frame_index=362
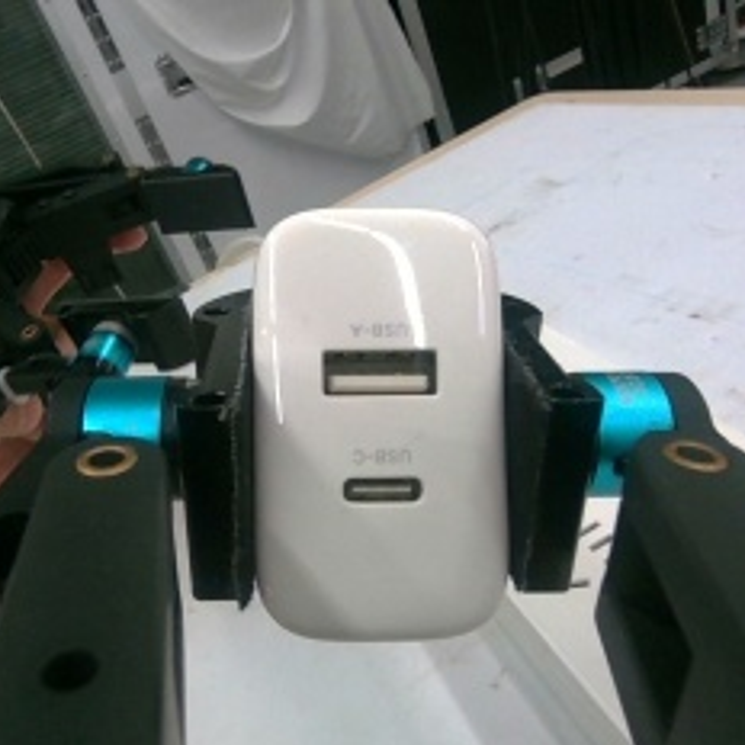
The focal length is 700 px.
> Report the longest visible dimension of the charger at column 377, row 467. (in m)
0.060 metres.
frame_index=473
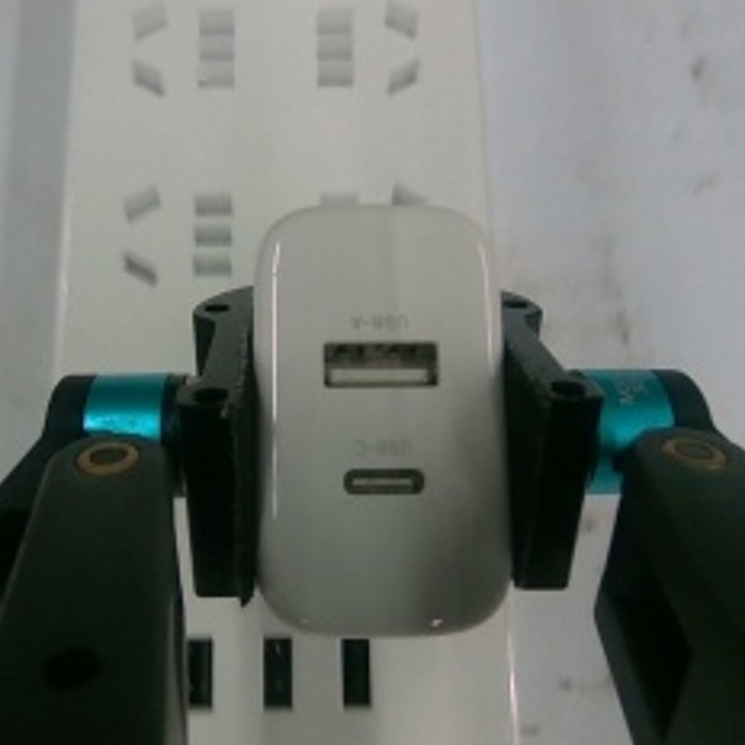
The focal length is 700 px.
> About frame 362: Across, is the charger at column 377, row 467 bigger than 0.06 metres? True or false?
false
